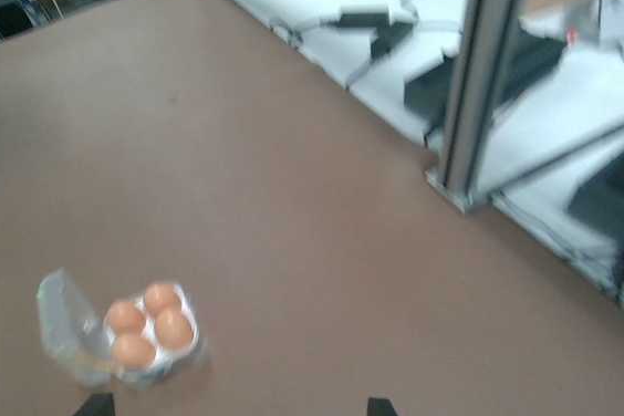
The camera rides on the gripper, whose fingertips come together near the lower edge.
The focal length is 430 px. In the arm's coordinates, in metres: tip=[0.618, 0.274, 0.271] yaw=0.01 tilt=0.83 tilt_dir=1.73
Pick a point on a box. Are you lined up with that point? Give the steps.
Box: at (187, 342)
Going straight down, the gripper lands: below the image
Gap right in the image ≈ -0.119 m
Gap up in the image ≈ 0.166 m
Image right, in the arm's axes = (cos(yaw), sin(yaw)) = (cos(0.01), sin(0.01)) = (1.000, 0.010)
Image up, in the arm's axes = (-sin(yaw), cos(yaw)) = (-0.010, 1.000)
Move = gap right · image right + gap up · image up = -0.119 · (1.000, 0.010) + 0.166 · (-0.010, 1.000) = (-0.121, 0.165) m
New position = tip + move = (0.618, 0.274) + (-0.121, 0.165) = (0.497, 0.439) m
Distance to move = √((-0.121)² + 0.165²) = 0.205 m
Lined up (within 0.02 m)? 0.205 ≥ 0.02, so no
